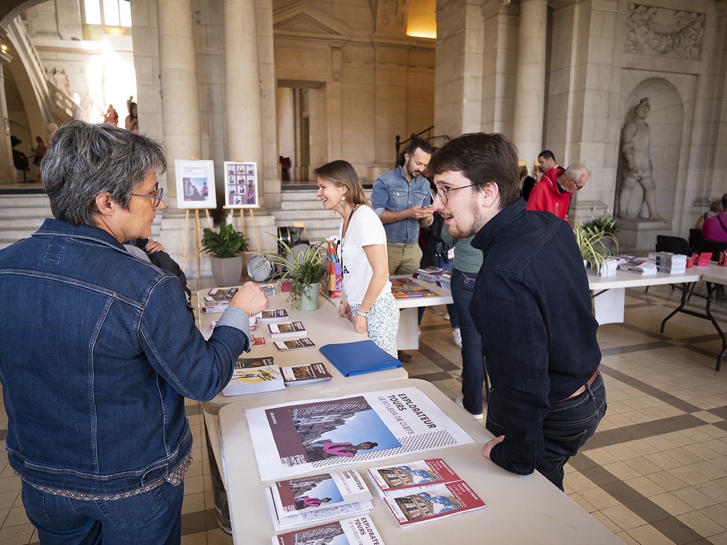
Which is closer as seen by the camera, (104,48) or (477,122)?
(477,122)

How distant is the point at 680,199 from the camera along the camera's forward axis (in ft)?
34.5

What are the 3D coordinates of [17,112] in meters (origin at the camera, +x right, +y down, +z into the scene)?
(-14.32, -6.61, 19.27)

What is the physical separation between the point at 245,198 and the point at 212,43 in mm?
2920

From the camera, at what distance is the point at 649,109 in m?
10.4

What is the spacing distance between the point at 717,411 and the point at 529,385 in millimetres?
3293

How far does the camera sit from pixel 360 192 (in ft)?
8.85

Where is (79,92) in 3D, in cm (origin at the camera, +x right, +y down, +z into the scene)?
(-1290, -817, 2123)

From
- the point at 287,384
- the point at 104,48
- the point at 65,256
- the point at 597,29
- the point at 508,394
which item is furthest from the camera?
the point at 104,48

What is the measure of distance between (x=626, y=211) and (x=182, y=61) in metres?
9.28

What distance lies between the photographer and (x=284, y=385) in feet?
5.99

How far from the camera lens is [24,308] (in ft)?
3.38

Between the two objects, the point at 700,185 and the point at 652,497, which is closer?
the point at 652,497

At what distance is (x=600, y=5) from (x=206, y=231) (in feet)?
26.7

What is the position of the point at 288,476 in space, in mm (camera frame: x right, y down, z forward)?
(-201, 548, 1271)

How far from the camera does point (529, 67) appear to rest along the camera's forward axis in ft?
29.7

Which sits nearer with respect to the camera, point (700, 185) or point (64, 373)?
point (64, 373)

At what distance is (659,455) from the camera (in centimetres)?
299

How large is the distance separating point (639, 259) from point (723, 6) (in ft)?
28.5

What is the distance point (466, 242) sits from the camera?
3112 mm

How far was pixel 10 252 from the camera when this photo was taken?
1.07m

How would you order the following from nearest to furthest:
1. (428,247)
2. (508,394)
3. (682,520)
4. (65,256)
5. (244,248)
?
(65,256) < (508,394) < (682,520) < (428,247) < (244,248)

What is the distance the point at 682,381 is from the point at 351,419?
3759mm
